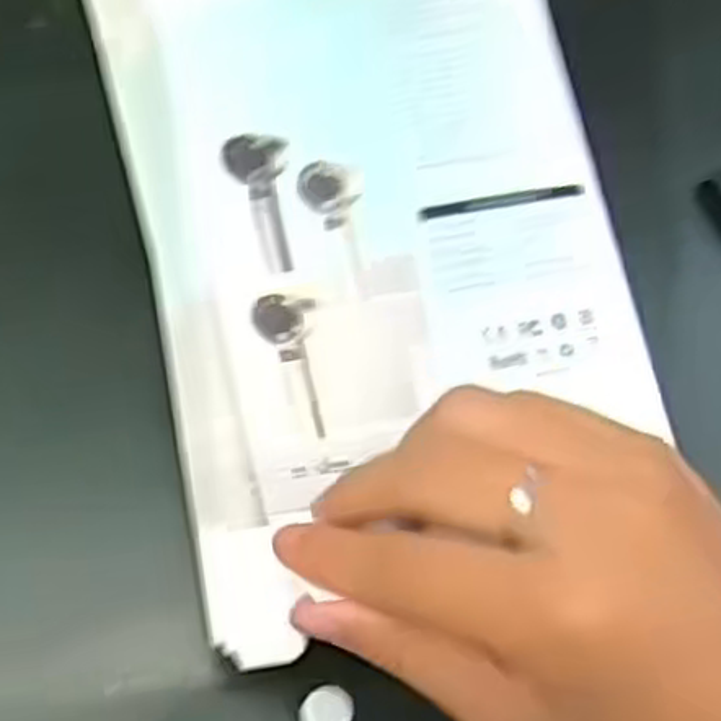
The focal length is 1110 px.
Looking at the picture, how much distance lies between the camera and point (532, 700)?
24.0cm

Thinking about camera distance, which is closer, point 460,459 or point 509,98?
point 460,459

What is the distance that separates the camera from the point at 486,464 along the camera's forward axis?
0.25 metres

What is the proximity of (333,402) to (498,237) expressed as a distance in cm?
7.1

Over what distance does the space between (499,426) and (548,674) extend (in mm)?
55

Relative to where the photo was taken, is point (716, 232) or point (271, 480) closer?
point (271, 480)

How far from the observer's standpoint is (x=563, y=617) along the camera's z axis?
0.750ft

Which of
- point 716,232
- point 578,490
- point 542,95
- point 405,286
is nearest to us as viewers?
point 578,490

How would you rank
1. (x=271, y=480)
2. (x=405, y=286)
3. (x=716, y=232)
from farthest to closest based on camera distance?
(x=716, y=232) → (x=405, y=286) → (x=271, y=480)

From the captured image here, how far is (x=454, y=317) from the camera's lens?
32.3 cm

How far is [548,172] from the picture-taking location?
13.56 inches

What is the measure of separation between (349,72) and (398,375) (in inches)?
3.77

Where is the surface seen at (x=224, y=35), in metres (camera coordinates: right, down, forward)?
(-0.041, -0.095, 0.343)

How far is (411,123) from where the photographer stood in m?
0.34

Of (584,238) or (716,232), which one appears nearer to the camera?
(584,238)

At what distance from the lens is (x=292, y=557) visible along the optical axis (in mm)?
265

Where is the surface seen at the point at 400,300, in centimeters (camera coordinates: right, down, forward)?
(1.0, -1.6, 32.1)

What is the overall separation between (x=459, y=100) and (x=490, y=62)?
15 millimetres

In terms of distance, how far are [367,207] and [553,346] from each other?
0.07 meters

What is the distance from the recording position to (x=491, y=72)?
352 mm

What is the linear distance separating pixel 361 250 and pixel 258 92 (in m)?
0.06

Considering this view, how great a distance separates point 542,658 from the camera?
23.4cm

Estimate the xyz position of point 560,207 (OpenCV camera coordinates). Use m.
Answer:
(0.056, -0.042, 0.342)
